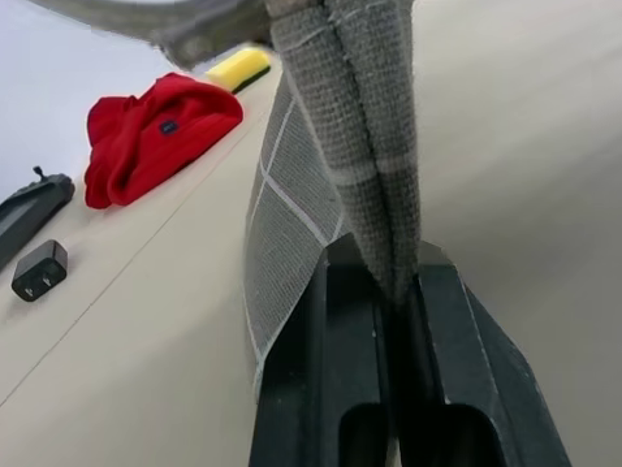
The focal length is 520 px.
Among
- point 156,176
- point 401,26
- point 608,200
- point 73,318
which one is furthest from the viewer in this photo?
point 156,176

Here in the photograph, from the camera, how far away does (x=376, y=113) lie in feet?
0.207

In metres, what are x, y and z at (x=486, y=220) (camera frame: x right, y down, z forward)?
(0.060, -0.005, 0.173)

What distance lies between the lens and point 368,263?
6.9cm

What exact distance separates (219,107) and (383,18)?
43.3 cm

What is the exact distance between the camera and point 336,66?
0.062m

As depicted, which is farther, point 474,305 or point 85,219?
point 85,219

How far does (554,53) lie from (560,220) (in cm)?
14.1

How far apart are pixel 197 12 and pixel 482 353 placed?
0.058m

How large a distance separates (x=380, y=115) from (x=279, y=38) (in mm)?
16

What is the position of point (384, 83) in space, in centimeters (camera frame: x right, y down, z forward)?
(0.9, -1.8, 6.2)

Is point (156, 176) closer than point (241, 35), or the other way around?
point (241, 35)

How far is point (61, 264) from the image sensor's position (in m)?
0.377

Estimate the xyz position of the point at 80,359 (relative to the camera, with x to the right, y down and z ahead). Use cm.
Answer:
(-11.2, 6.1, 25.7)

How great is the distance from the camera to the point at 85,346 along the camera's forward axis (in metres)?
0.268

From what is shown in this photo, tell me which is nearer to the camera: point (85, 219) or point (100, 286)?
point (100, 286)

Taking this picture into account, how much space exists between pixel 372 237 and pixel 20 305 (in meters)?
0.393

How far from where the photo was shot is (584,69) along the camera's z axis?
224mm

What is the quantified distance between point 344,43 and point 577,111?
175mm

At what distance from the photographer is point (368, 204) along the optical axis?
0.066 m

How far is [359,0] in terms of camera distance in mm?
60

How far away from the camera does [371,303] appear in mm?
65

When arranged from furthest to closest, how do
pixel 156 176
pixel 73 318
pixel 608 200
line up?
pixel 156 176
pixel 73 318
pixel 608 200
